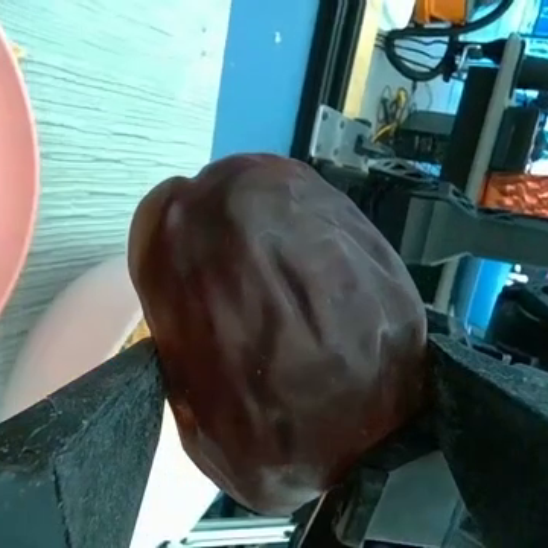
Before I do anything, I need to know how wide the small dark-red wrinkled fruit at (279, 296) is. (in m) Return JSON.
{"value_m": 0.055}
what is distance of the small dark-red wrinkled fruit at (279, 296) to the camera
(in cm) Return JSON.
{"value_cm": 9.2}
